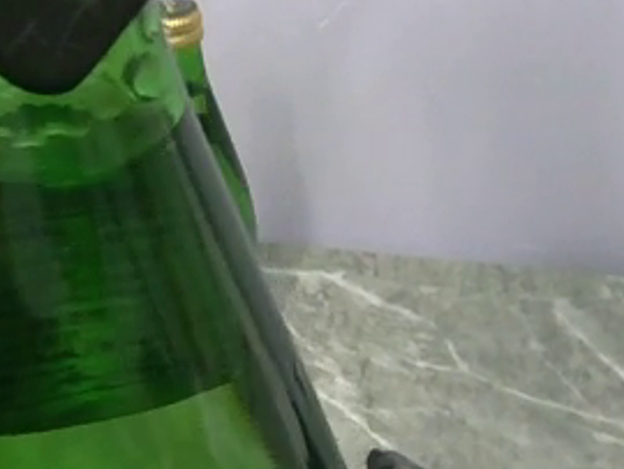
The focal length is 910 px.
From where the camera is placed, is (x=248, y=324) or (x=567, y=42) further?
(x=567, y=42)

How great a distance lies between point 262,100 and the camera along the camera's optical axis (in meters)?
0.588

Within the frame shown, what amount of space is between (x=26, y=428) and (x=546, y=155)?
51.9 cm

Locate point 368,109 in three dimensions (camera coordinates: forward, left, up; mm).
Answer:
(578, -32, 74)

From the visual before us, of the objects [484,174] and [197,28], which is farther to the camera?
[484,174]

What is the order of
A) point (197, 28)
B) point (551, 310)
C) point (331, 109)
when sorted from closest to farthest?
point (197, 28), point (551, 310), point (331, 109)

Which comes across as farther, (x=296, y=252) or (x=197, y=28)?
(x=296, y=252)

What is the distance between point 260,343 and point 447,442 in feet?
1.195

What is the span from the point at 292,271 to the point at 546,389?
17.0cm

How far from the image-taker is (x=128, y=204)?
87 millimetres

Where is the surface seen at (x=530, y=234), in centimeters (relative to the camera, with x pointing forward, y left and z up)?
(60.0, -13.4, -0.2)

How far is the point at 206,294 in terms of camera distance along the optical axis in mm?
94

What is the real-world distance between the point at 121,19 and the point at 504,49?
49.3 centimetres

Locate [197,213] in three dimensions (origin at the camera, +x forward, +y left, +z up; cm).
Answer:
(9.3, 1.2, 0.2)

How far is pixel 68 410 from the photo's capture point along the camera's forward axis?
88 millimetres

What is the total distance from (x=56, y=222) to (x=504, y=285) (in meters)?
0.495

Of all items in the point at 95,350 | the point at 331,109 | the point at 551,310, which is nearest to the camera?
the point at 95,350

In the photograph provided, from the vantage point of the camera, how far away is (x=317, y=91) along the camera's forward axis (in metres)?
0.577

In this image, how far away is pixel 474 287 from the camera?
55.7cm

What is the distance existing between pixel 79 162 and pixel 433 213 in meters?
0.528

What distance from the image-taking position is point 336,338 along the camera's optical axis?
1.688 ft

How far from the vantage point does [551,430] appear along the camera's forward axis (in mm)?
454

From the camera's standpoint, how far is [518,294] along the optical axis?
0.553 meters
